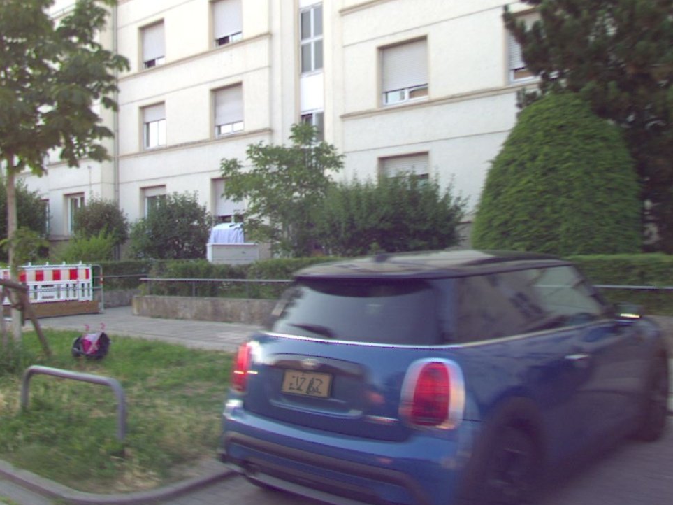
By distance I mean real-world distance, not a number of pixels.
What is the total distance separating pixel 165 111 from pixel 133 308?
10752mm

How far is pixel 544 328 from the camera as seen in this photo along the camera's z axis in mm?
3823

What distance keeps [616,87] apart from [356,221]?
5039 mm

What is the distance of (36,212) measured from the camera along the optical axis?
1063 inches

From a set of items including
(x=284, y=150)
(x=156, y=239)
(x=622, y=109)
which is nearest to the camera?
(x=622, y=109)

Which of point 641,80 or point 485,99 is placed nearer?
point 641,80

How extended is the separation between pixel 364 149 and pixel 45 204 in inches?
571

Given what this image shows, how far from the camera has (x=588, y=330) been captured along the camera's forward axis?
164 inches

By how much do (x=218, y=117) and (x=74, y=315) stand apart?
10708 millimetres

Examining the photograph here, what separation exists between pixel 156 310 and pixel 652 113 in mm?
9940

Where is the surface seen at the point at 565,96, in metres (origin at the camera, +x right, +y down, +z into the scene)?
(3.65, -2.43, 11.43)

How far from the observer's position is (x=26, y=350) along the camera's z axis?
8.08 m

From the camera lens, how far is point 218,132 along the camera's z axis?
23979 millimetres

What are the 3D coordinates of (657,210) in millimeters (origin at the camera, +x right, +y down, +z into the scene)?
(5015, -648, 11278)

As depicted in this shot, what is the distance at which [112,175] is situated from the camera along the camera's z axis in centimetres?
2710

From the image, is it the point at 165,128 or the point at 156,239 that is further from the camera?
the point at 165,128

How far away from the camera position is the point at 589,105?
36.6 feet

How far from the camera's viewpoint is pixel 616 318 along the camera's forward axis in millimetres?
4603

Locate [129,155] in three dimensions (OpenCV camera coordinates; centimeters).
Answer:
(-805, -365, 2657)

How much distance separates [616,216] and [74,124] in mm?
7637

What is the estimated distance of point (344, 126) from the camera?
793 inches

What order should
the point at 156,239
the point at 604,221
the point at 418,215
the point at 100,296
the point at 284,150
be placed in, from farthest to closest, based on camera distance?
the point at 156,239 > the point at 284,150 > the point at 100,296 > the point at 418,215 > the point at 604,221

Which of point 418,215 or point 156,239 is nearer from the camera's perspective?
point 418,215
